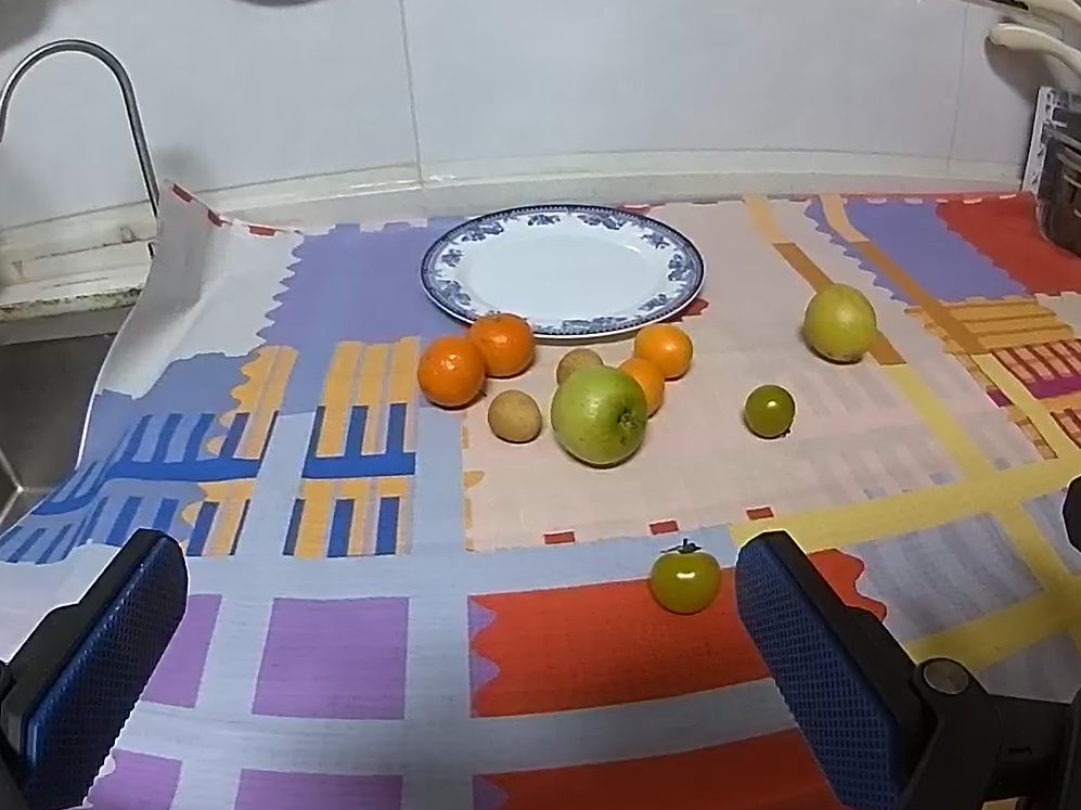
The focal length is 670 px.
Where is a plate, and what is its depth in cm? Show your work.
Pixel: (562, 266)
Endpoints: (420, 274), (705, 274)
Apparent size = 705 - 420 = 285 px
Physical size ≈ 21.8 cm
Distance = focal length * physical size / apparent size = 670 * 21.8 / 285 = 51.2 cm
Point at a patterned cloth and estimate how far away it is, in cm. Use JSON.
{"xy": [359, 651], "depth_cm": 25.3}
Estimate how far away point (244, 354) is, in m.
0.461
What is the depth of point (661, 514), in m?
0.303
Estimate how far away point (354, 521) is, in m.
0.318
